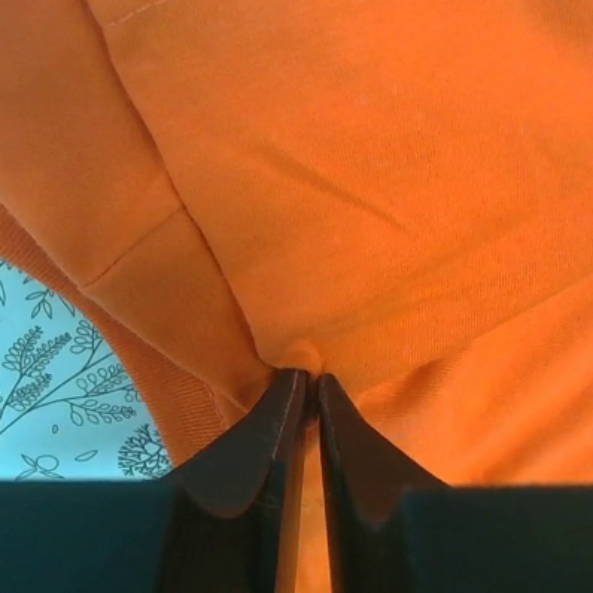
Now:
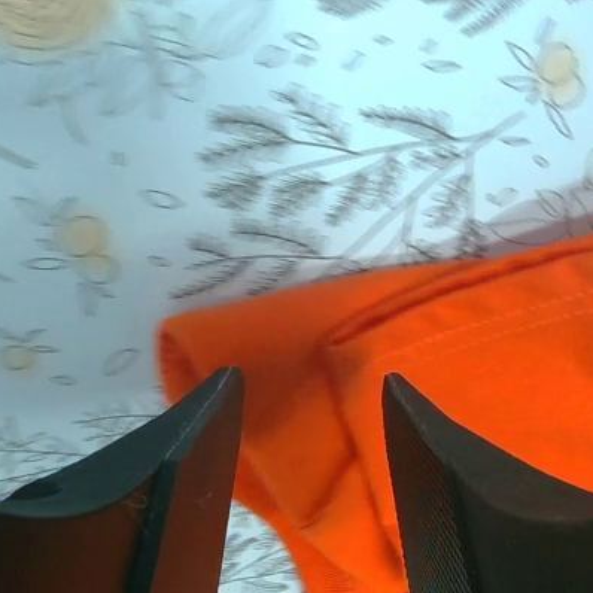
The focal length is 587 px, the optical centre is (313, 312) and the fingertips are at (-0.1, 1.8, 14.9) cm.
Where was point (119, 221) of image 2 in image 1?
out of view
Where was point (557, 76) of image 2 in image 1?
out of view
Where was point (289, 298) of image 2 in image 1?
out of view
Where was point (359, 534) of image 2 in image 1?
[199, 303]
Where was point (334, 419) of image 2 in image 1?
[117, 98]
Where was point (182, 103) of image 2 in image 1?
out of view
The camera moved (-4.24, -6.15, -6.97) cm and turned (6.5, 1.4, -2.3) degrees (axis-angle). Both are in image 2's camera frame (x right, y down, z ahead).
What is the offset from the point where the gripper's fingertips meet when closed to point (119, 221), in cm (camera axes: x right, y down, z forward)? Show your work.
Same point in image 1: out of view, so can't triangulate
Estimated depth: about 15.9 cm
Right of the camera = (x - centre x) * depth / focal length = (119 - 313) * 15.9 / 587 = -5.3 cm
Down from the camera = (y - centre y) * depth / focal length = (221 - 312) * 15.9 / 587 = -2.5 cm
Offset = (right, down, depth) - fingertips = (-5.3, -2.5, 15.9) - (-0.1, 1.8, 14.9) = (-5.2, -4.3, 1.0) cm
Between the fingers? no
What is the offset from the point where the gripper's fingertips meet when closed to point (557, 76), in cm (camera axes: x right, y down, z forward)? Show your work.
Same point in image 1: out of view, so can't triangulate
Estimated depth: about 16.0 cm
Right of the camera: about 6.8 cm
Down from the camera: about -6.5 cm
Offset = (right, down, depth) - fingertips = (6.8, -6.5, 16.0) - (-0.1, 1.8, 14.9) = (6.9, -8.3, 1.1) cm
Between the fingers? no
